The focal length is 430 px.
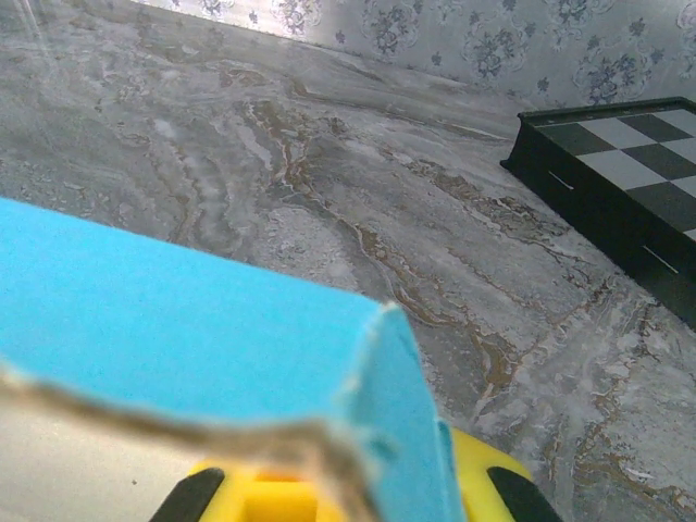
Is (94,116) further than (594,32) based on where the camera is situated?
No

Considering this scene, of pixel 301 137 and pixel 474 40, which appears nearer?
pixel 301 137

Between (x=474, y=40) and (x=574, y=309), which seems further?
(x=474, y=40)

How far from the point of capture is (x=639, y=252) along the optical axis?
244 mm

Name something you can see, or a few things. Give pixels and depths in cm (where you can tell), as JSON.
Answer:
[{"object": "turquoise wall", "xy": [219, 327]}, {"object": "checkerboard", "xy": [631, 152], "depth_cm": 28.4}]

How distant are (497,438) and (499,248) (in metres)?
0.12

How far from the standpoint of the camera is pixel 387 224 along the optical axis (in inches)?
10.59

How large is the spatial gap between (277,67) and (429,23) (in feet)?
0.55

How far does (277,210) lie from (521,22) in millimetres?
331

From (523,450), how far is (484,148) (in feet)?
0.84

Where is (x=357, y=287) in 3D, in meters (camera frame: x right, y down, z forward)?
(0.004, 0.014, 0.227)

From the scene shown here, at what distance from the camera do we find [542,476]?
0.16 m

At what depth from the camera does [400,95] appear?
1.379 feet

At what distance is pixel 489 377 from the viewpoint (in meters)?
0.19

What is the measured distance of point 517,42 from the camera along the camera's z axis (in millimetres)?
427

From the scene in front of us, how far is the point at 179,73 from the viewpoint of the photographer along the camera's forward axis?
0.41 m

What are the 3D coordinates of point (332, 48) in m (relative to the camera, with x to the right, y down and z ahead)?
(-0.021, -0.254, 0.504)

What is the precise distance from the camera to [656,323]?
0.748 ft
